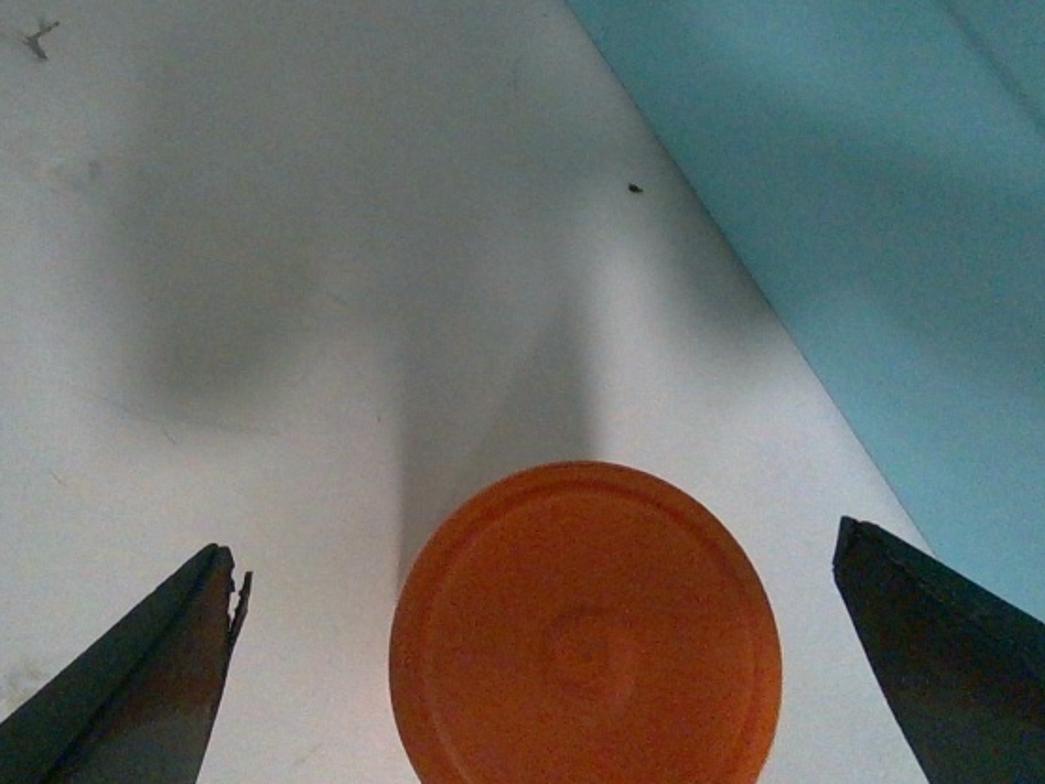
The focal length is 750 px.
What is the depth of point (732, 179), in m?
0.163
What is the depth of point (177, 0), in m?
0.186
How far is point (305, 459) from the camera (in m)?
0.161
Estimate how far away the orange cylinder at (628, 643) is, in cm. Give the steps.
True size ≈ 4.5 cm
Edges: (391, 643), (779, 643)
Size in pixels = 779 - 391 = 388 px
Depth = focal length × true size / size in pixels = 750 × 4.5 / 388 = 8.7 cm
